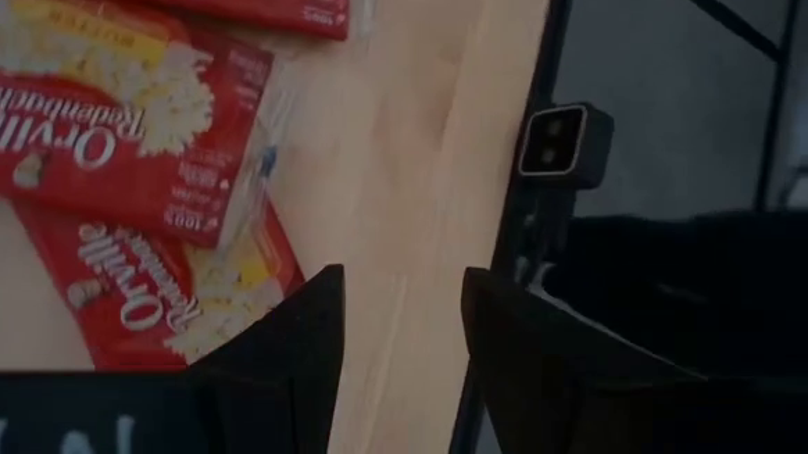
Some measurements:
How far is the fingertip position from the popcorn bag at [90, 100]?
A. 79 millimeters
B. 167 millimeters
B.
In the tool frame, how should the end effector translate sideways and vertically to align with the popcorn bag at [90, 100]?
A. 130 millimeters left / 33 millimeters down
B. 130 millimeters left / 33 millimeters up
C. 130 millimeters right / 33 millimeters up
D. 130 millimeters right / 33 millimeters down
B.
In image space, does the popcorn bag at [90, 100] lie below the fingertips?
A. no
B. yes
A.
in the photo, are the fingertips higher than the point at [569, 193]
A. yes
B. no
B.
